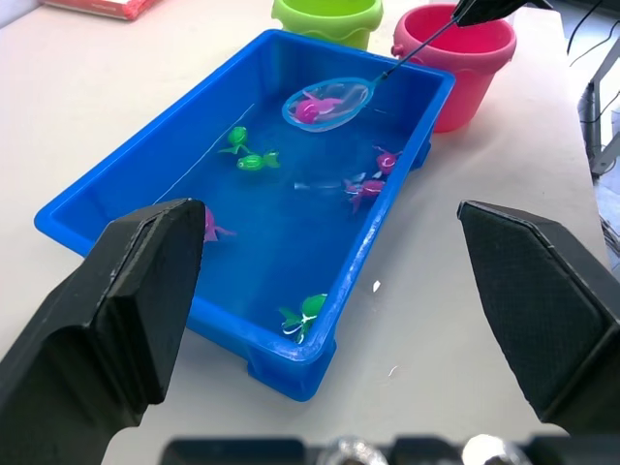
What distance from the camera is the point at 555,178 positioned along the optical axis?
0.390m

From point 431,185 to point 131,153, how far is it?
0.266 metres

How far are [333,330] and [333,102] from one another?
0.239m

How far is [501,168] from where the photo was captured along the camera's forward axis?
0.396 meters

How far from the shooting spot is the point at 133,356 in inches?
2.48

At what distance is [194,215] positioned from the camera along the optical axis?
0.088m

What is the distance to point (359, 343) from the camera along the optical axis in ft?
0.883

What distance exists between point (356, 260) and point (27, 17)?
727 millimetres

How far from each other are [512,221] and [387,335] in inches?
8.29

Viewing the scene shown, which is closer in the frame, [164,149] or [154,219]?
[154,219]

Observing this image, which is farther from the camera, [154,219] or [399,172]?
[399,172]

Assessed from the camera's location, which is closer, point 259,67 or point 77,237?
point 77,237

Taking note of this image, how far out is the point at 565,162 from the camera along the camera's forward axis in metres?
0.407

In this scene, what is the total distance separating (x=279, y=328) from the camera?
10.29 inches

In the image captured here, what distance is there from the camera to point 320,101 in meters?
0.369

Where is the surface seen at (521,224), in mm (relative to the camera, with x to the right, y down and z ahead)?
(42, -1, 75)

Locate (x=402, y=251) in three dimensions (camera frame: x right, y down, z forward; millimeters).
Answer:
(77, 16, 318)

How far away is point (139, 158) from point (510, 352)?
0.277 meters

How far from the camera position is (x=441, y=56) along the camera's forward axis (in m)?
0.352

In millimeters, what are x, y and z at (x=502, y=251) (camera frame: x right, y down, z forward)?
(41, 4, 81)

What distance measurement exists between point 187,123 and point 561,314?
0.311 meters

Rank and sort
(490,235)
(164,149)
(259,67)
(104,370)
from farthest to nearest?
1. (259,67)
2. (164,149)
3. (490,235)
4. (104,370)

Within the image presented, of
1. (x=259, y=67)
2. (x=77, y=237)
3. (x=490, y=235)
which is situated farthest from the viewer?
(x=259, y=67)
